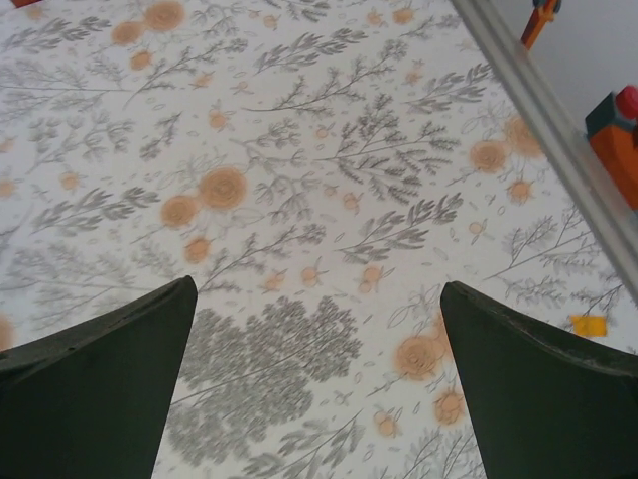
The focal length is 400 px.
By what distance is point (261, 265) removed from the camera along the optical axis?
31.0 centimetres

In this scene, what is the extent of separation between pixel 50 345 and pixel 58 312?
27.1 centimetres

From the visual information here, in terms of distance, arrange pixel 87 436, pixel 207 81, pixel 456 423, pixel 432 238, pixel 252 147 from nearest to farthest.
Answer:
pixel 87 436
pixel 456 423
pixel 432 238
pixel 252 147
pixel 207 81

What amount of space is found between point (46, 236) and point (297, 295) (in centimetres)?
21.8

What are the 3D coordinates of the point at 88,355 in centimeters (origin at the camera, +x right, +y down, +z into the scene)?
(-4.9, 2.5, 8.4)

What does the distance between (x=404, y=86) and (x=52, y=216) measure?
1.060 feet

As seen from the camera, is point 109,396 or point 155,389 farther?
point 155,389

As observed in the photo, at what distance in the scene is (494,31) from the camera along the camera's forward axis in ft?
1.250

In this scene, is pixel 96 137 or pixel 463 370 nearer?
pixel 463 370

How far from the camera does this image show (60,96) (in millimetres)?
369

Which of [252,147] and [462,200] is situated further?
[252,147]

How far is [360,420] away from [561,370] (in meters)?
0.223

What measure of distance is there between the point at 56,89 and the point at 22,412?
0.403 metres

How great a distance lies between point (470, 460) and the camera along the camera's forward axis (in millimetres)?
261

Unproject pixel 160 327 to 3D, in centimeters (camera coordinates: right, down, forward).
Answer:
(-4.8, 2.6, 11.9)

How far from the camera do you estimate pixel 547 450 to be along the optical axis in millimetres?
79

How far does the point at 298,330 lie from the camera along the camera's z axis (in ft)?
0.963

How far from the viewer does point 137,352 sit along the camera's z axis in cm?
10.5

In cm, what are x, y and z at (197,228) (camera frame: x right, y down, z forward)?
(-9.9, -0.9, 32.2)

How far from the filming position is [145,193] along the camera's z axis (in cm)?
33.4

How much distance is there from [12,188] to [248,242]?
8.63 inches

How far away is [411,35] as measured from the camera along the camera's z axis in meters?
0.363

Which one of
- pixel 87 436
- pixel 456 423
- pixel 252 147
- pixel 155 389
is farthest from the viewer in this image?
pixel 252 147
